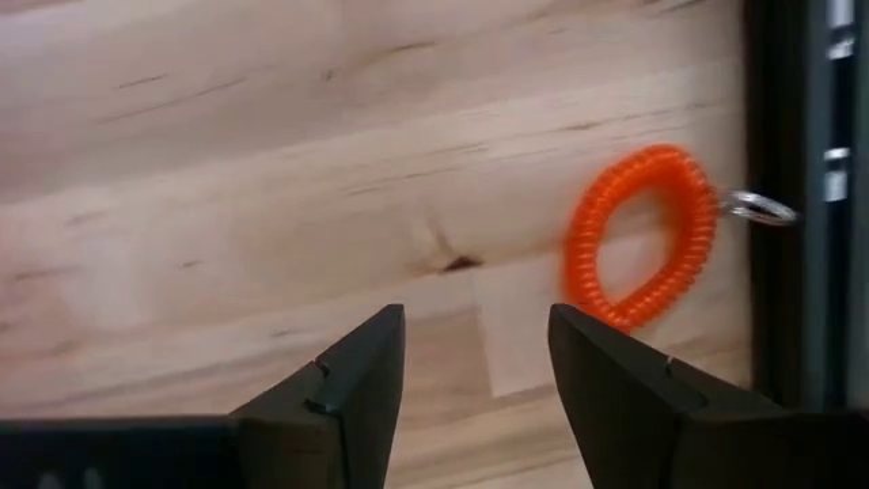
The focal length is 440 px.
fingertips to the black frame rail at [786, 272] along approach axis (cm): 3.7
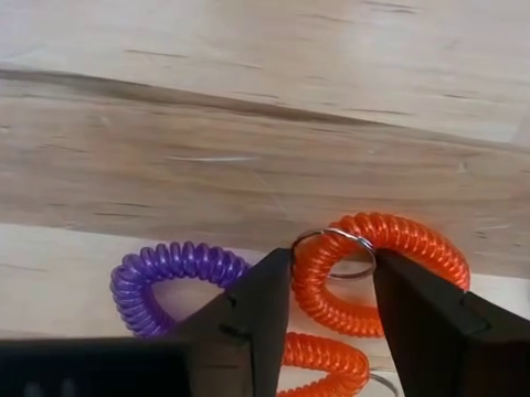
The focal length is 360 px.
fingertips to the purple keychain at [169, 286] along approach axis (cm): 0.6
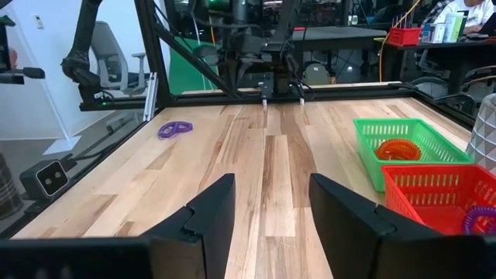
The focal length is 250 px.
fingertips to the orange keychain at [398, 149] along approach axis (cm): 26.6
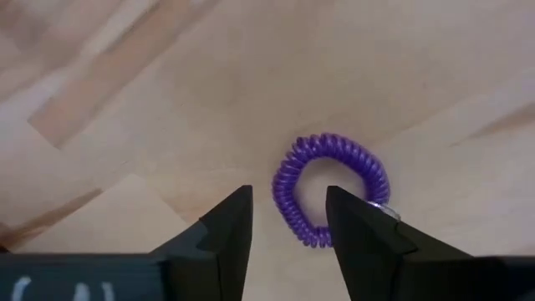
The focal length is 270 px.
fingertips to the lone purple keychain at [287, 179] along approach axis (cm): 1.3
